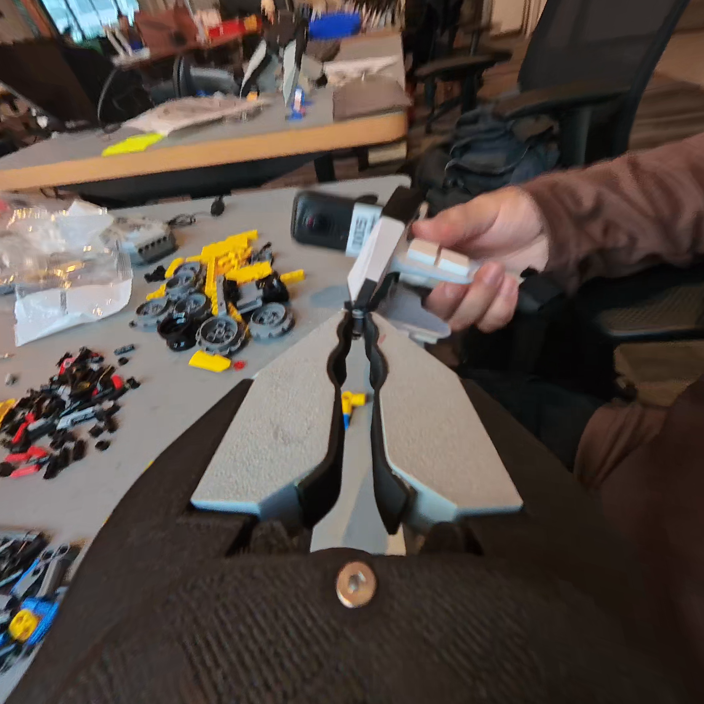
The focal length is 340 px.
<question>By what amount is the point at 4,656 deeper than the point at 515,490? I need it in cm. Number only.</question>
<answer>9.6</answer>
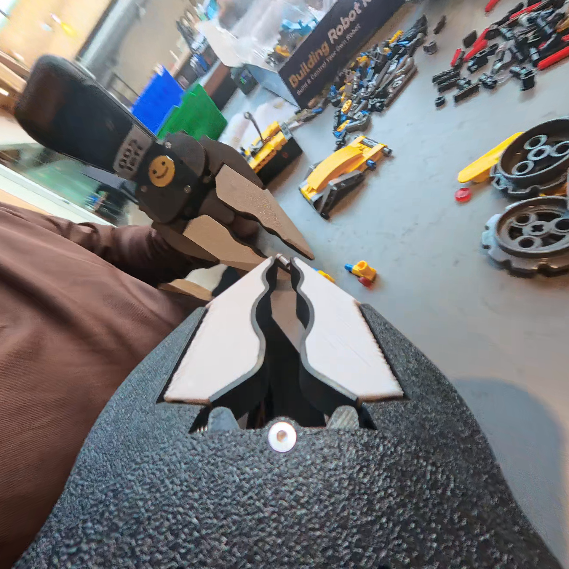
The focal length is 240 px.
<question>By what amount is the point at 500,188 deeper than the point at 184,335? I need it in cm. Number only.</question>
<answer>4.8</answer>
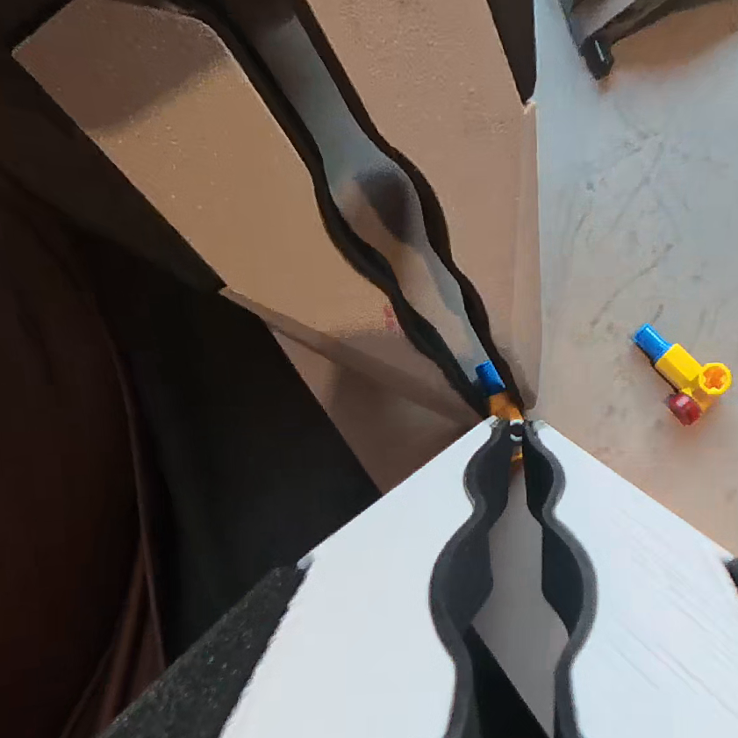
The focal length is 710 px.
<question>By what amount is the point at 655,286 deeper than the point at 382,734? I need it in cm. Number only.</question>
<answer>9.6</answer>
